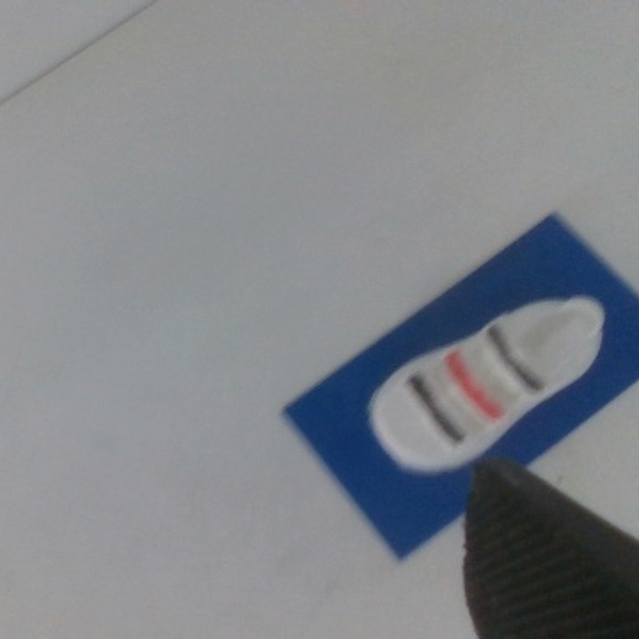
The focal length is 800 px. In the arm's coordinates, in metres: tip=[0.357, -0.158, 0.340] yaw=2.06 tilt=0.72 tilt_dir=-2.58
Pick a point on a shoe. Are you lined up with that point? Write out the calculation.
Shoe: at (455, 398)
Spot straight below the gripper: (258, 573)
Gap right in the image ≈ 0.108 m
Gap up in the image ≈ 0.082 m
Image right, in the arm's axes = (cos(yaw), sin(yaw)) = (cos(2.06), sin(2.06)) = (-0.470, 0.883)
Image up, in the arm's axes = (-sin(yaw), cos(yaw)) = (-0.883, -0.470)
Move = gap right × image right + gap up × image up = 0.108 × (-0.470, 0.883) + 0.082 × (-0.883, -0.470) = (-0.123, 0.057) m
Goal = tip + move = (0.357, -0.158) + (-0.123, 0.057) = (0.234, -0.101) m
Distance to move = √((-0.123)² + 0.057²) = 0.136 m
Lined up (within 0.02 m)? 0.136 ≥ 0.02, so no
